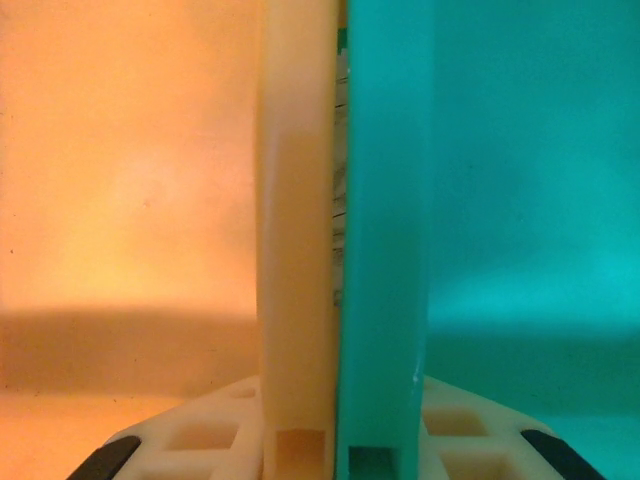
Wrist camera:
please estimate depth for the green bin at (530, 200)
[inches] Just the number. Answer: 4.3
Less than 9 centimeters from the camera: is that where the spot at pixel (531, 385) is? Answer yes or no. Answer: No.
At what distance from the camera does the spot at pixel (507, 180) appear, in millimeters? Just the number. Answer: 109
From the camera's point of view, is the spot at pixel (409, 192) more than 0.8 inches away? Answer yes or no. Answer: Yes.
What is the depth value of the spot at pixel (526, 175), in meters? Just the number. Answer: 0.109
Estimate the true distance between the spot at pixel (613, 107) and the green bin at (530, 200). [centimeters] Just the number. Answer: 3.5
